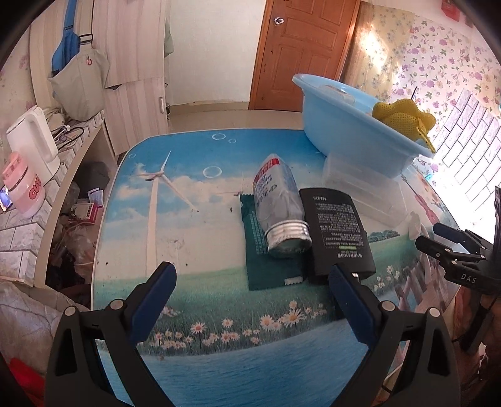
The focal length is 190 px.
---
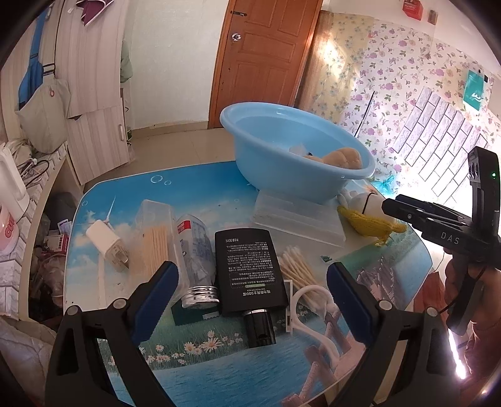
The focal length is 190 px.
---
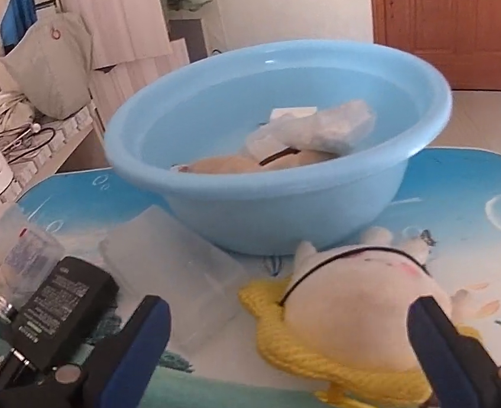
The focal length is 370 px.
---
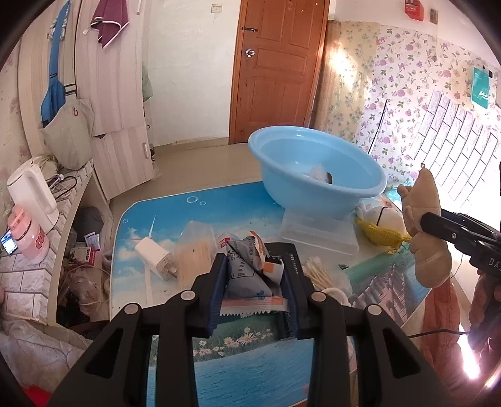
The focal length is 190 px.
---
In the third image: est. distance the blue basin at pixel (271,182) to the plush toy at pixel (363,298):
6.4cm
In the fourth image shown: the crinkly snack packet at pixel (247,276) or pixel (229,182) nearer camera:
the crinkly snack packet at pixel (247,276)
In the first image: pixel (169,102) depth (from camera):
131.9cm
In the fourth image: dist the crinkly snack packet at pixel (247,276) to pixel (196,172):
138.1cm
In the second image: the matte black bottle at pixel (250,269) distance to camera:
17.3cm
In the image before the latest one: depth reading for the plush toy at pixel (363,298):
13.8cm
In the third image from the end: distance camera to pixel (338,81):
132.4cm
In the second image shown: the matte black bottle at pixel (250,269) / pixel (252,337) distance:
6.4cm
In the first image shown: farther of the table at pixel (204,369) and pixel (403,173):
pixel (403,173)
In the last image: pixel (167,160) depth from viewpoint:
147.1cm
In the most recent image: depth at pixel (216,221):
29.7cm
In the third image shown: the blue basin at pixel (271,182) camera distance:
16.1cm
